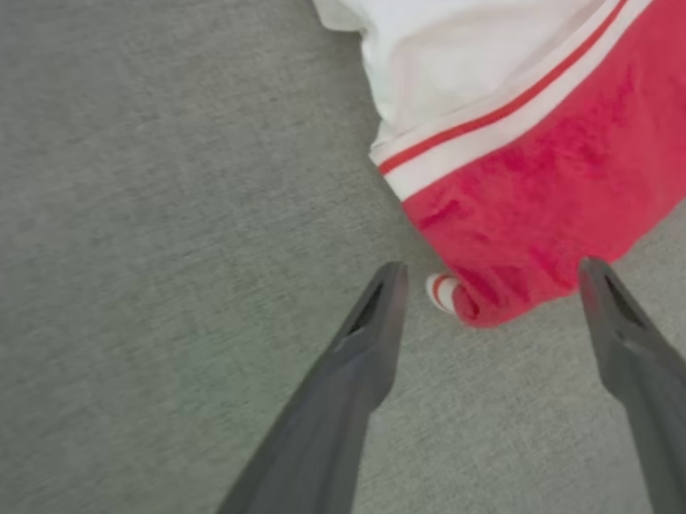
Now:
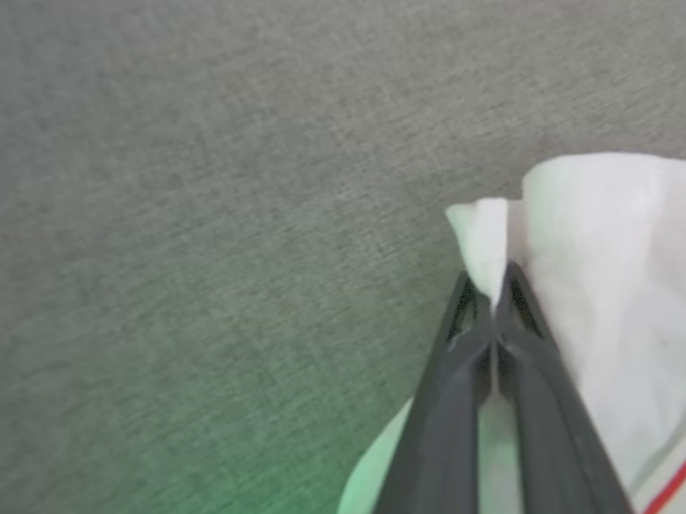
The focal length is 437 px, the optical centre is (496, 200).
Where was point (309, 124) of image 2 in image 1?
out of view
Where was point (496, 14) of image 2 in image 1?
out of view
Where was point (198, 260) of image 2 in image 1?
out of view
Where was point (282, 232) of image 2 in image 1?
out of view
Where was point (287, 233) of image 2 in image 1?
out of view
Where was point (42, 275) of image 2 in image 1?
out of view
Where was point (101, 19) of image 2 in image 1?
out of view
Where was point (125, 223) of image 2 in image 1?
out of view
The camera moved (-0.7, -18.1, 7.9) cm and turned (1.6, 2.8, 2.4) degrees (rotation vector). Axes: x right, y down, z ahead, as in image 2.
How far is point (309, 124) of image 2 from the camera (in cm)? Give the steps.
Same point in image 1: out of view, so can't triangulate
Depth ≈ 13.4 cm
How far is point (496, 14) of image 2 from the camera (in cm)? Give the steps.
Same point in image 1: out of view, so can't triangulate
Depth ≈ 16.5 cm
